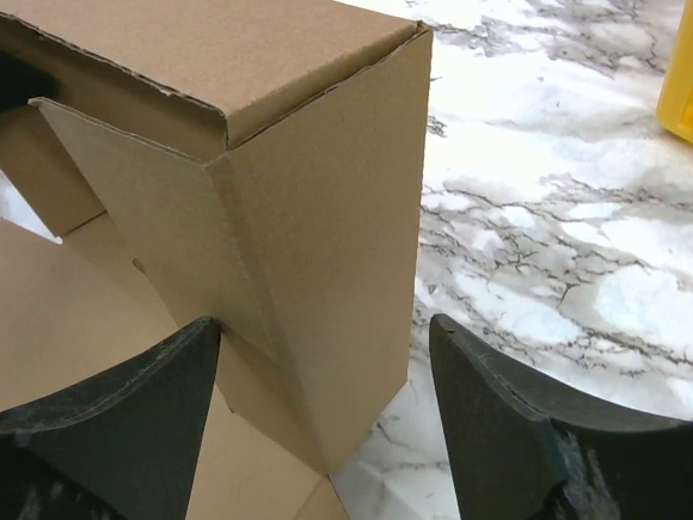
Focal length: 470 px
nearer the camera? the spot at pixel (x=34, y=379) or the spot at pixel (x=268, y=252)
(A) the spot at pixel (x=268, y=252)
(B) the spot at pixel (x=34, y=379)
=> (A) the spot at pixel (x=268, y=252)
how about the spot at pixel (x=326, y=297), is it farther than 200 millimetres from the camera
(A) No
(B) Yes
=> (A) No
Does the spot at pixel (x=460, y=47) lie farther from the camera than the spot at pixel (x=231, y=148)?
(A) Yes
(B) No
=> (A) Yes
